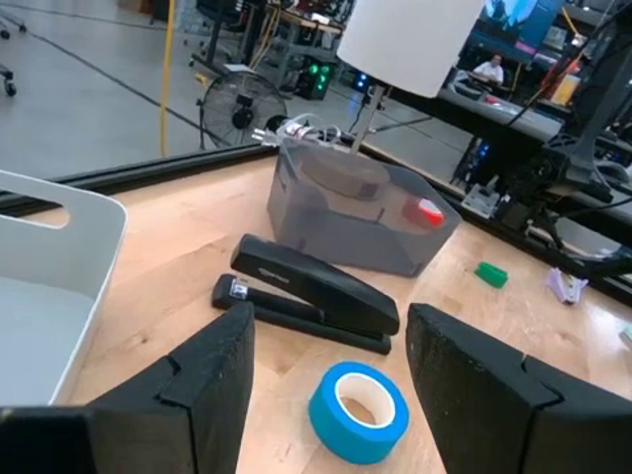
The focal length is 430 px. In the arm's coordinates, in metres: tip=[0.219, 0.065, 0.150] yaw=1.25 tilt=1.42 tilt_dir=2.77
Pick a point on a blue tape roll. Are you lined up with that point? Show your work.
Blue tape roll: pixel (361, 441)
Spot straight below the gripper: below the picture
Offset right in the picture ≈ 0.085 m
Offset up in the picture ≈ 0.079 m
Picture right, in the arm's axes = (cos(yaw), sin(yaw)) = (cos(1.25), sin(1.25)) = (0.315, 0.949)
Picture up, in the arm's axes = (-sin(yaw), cos(yaw)) = (-0.949, 0.315)
Move = offset right * picture right + offset up * picture up = 0.085 * (0.315, 0.949) + 0.079 * (-0.949, 0.315) = (-0.048, 0.106) m
New position = tip + move = (0.219, 0.065) + (-0.048, 0.106) = (0.171, 0.171) m
Length of the move = sqrt((-0.048)^2 + 0.106^2) = 0.116 m
Lined up (within 0.02 m)? 0.116 >= 0.02, so no
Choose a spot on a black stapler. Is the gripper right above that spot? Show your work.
Black stapler: pixel (346, 315)
Spot straight below the gripper: below the picture
Offset right in the picture ≈ 0.085 m
Offset up in the picture ≈ 0.187 m
Picture right, in the arm's axes = (cos(yaw), sin(yaw)) = (cos(1.25), sin(1.25)) = (0.315, 0.949)
Picture up, in the arm's axes = (-sin(yaw), cos(yaw)) = (-0.949, 0.315)
Move = offset right * picture right + offset up * picture up = 0.085 * (0.315, 0.949) + 0.187 * (-0.949, 0.315) = (-0.151, 0.140) m
New position = tip + move = (0.219, 0.065) + (-0.151, 0.140) = (0.068, 0.205) m
Length of the move = sqrt((-0.151)^2 + 0.140^2) = 0.206 m
Lined up (within 0.02 m)? 0.206 >= 0.02, so no
